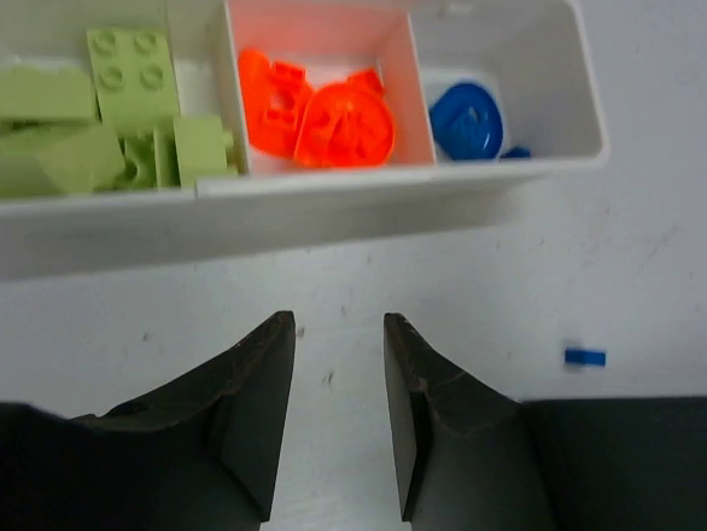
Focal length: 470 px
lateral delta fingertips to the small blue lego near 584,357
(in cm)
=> Right 13.6 centimeters
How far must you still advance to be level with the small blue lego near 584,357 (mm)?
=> 52 millimeters
